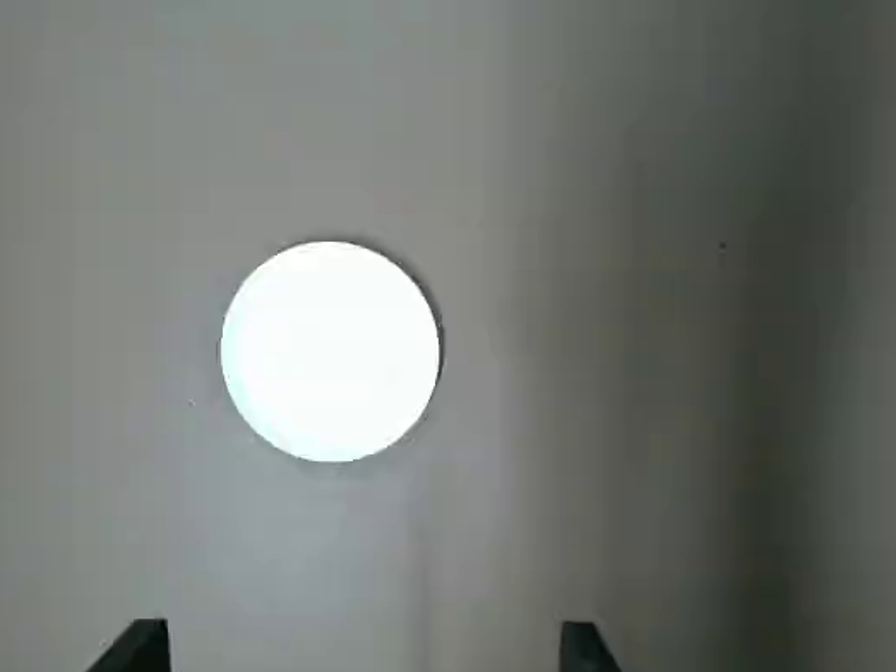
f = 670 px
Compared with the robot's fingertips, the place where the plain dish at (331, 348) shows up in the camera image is higher.
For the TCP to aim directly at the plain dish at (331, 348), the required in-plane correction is 6.1 centimetres to the left and 5.5 centimetres up.
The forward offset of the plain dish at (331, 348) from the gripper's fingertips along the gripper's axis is 42.8 centimetres.
